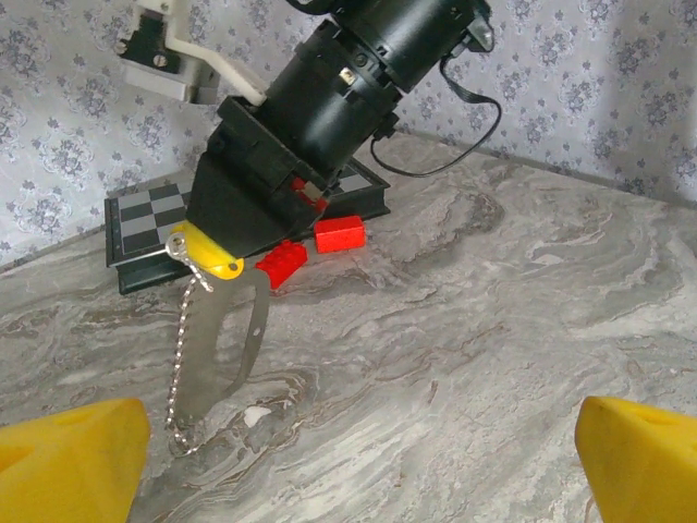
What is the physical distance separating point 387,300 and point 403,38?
0.969ft

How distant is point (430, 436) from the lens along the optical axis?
0.326 meters

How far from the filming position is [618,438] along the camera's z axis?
0.080m

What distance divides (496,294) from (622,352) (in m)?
0.124

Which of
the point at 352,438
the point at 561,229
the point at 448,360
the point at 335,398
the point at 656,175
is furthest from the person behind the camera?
the point at 656,175

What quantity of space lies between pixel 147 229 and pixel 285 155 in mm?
395

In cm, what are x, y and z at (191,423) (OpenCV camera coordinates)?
(-12.9, 12.8, 33.8)

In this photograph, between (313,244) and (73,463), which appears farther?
(313,244)

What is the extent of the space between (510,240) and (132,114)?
554mm

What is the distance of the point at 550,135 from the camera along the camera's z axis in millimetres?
735

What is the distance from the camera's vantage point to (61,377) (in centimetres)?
39.1

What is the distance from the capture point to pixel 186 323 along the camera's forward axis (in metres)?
0.271

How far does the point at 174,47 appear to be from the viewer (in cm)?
20.2

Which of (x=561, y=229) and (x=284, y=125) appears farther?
(x=561, y=229)

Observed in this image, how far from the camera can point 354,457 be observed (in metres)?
0.316

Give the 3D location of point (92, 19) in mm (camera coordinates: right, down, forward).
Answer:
(-334, -310, 539)

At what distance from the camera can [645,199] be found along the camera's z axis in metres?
0.591

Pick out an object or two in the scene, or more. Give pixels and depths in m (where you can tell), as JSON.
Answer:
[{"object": "ball chain", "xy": [179, 360]}, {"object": "board", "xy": [139, 234], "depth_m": 0.510}, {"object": "keyring", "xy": [179, 248]}]
